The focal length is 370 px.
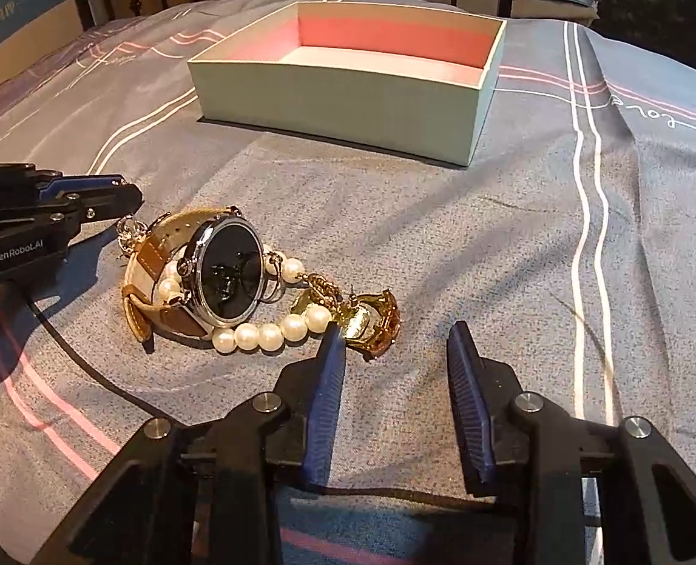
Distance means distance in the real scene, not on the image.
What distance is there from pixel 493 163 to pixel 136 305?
0.184m

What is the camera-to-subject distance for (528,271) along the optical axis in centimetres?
13.6

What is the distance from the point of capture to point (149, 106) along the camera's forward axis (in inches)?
10.14

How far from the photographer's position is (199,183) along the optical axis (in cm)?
19.2

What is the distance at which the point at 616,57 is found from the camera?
0.869 feet

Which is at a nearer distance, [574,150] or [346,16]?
[574,150]

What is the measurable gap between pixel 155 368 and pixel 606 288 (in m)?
0.182

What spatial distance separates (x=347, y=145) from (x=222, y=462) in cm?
18.6

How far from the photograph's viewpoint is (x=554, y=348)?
0.116m

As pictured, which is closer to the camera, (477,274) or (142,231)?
(477,274)

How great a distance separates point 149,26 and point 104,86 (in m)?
0.228

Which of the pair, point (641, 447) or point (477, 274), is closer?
point (641, 447)

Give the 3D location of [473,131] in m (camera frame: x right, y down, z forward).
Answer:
(0.062, -0.076, 0.170)

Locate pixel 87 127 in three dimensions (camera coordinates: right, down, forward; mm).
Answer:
(-241, -127, 255)

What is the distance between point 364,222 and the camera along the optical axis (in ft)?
0.539

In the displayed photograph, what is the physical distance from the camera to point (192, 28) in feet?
1.215

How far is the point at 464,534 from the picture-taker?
0.083m

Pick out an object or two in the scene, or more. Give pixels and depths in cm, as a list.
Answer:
- watch (229, 269): 13.1 cm
